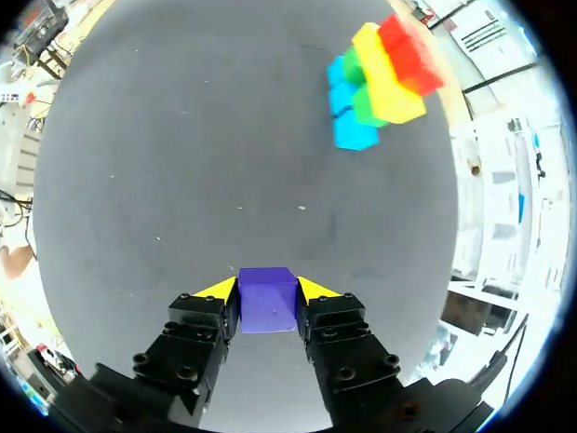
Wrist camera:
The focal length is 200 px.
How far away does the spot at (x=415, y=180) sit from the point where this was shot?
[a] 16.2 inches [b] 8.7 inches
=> b
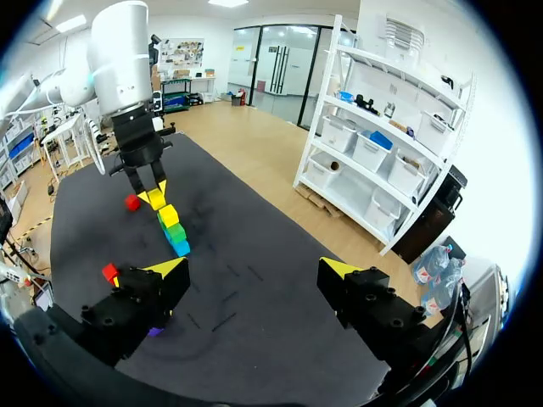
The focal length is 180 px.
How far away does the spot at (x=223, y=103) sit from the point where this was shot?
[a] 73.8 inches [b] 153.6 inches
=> b
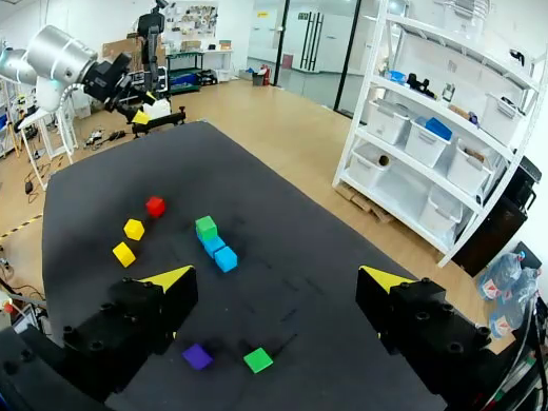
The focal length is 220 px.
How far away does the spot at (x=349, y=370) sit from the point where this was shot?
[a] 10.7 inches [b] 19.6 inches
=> a
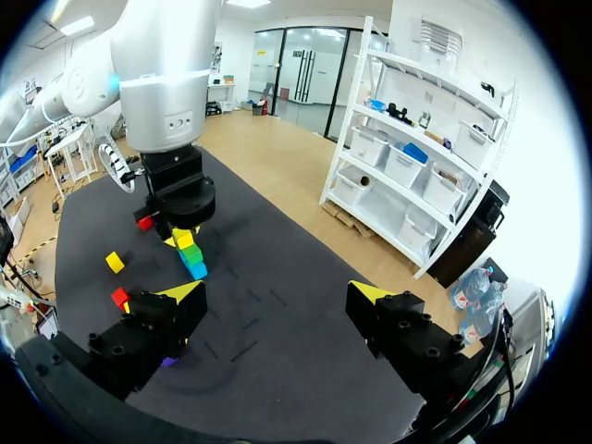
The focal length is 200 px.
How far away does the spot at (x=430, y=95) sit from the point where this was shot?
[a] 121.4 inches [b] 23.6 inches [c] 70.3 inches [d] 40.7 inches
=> d
